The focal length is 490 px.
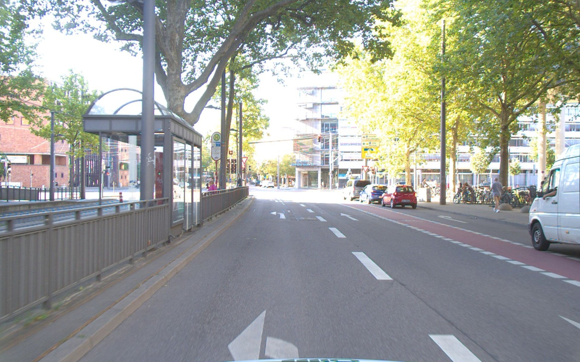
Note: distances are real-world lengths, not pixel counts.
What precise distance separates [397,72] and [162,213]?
94.0ft

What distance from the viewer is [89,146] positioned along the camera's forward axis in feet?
130

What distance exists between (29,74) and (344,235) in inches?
908

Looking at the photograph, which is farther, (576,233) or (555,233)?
(555,233)

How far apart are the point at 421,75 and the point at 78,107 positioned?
27.2 m

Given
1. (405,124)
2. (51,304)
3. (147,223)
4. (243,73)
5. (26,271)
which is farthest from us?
(405,124)

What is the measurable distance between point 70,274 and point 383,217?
19304 millimetres

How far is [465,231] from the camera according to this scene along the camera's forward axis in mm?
16730

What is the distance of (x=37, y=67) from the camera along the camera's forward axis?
29594mm

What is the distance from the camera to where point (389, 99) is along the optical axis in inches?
1513

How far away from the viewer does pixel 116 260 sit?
697 centimetres

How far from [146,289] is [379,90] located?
39.8 metres

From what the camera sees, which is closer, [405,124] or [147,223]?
[147,223]

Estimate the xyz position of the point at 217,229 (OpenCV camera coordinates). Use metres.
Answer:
(-2.27, 1.44, 14.40)

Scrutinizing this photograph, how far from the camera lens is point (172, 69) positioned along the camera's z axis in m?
15.9

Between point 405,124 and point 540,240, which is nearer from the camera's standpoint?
point 540,240

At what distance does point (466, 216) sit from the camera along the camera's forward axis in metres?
24.5

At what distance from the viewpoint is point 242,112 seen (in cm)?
4120

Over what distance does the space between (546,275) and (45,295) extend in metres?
7.83

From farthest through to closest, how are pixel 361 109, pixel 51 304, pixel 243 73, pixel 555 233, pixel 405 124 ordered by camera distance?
pixel 361 109, pixel 405 124, pixel 243 73, pixel 555 233, pixel 51 304

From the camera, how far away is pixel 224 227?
14.8 meters

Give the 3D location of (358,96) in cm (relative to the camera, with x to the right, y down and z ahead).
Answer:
(667, -815, 5113)

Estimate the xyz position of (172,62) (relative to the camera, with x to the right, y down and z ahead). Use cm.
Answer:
(-398, -358, 1580)
